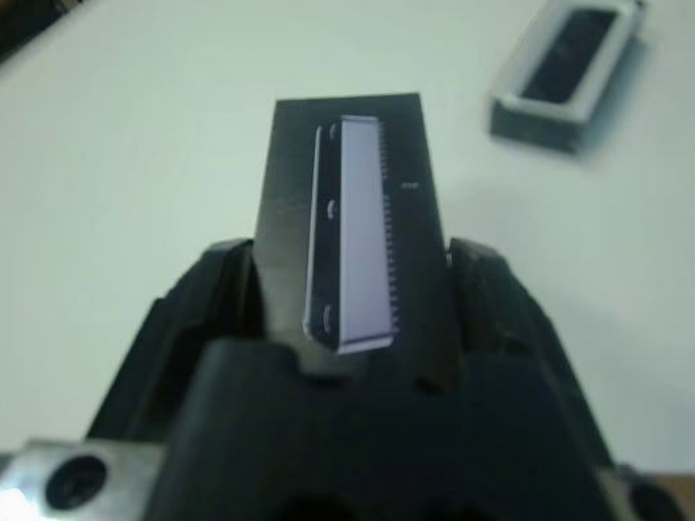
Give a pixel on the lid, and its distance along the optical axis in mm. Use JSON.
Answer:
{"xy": [357, 210], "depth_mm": 109}

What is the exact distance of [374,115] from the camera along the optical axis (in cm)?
13.4

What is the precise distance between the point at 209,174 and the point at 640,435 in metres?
0.271

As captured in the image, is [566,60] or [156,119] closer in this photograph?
[566,60]

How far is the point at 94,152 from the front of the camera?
0.313 m

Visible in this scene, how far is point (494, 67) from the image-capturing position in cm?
25.8

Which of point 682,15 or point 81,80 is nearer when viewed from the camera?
point 682,15

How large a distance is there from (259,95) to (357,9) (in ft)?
0.386

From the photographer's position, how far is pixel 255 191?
25.0cm

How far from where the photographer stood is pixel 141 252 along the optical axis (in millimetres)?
245

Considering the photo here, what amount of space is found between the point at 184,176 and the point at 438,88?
7.21 inches

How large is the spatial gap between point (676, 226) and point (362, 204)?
0.158m

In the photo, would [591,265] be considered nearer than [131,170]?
Yes

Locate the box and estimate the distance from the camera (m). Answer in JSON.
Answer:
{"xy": [568, 101], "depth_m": 0.194}

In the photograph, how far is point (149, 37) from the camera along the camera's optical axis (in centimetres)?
39.0

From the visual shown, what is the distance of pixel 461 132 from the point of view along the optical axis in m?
0.234

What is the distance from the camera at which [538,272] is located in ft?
0.583

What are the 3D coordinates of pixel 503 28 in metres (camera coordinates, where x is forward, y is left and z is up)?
(0.276, -0.109, 0.163)

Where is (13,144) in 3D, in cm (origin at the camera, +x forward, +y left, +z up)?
(34.8, 30.1, 10.5)
